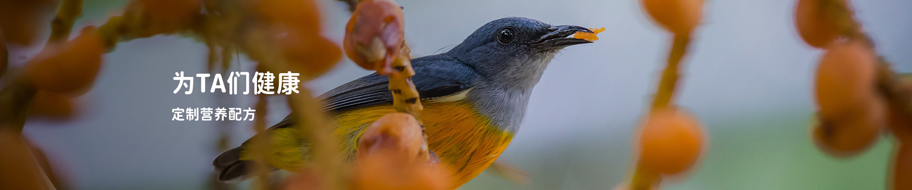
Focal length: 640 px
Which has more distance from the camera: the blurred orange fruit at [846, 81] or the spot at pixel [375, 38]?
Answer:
The blurred orange fruit at [846, 81].
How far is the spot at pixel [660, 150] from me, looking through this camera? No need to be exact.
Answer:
Approximately 118mm.
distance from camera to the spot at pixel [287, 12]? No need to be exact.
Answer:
Approximately 129mm.
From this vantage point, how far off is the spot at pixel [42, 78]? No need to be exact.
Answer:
Approximately 118mm.
